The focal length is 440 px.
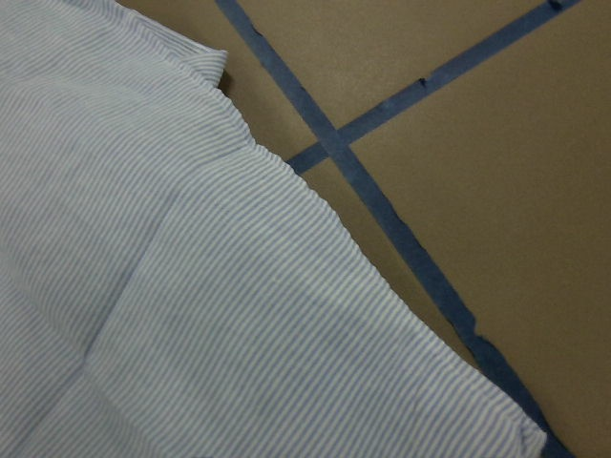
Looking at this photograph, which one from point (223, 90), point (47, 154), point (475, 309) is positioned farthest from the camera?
point (223, 90)

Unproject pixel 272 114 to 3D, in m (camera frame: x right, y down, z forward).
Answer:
(-0.016, -0.054, 0.211)

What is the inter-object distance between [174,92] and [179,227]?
0.236ft

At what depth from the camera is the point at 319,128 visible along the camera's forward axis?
20.5cm

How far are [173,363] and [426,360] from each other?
0.093 metres

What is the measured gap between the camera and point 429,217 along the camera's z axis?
0.604ft

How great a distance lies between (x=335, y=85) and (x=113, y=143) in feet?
0.343

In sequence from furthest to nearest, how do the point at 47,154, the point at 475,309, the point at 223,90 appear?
1. the point at 223,90
2. the point at 47,154
3. the point at 475,309

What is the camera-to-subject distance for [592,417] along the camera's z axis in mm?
152

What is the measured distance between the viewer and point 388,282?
0.178 m

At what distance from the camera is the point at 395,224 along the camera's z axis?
18.5cm

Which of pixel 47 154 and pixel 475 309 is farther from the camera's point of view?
pixel 47 154

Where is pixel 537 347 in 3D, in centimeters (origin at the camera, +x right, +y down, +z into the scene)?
(8.5, 4.4, 16.2)

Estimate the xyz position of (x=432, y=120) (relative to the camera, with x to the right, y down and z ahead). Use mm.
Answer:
(57, -48, 198)

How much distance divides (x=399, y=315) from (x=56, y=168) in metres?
0.156

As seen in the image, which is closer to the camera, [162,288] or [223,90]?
[162,288]

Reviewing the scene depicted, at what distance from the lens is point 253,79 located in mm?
221

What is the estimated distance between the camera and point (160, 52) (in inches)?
8.74

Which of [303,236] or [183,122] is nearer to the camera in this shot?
[303,236]

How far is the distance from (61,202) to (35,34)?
102 mm

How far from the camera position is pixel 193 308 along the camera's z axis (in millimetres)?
169

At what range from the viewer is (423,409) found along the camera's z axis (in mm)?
150
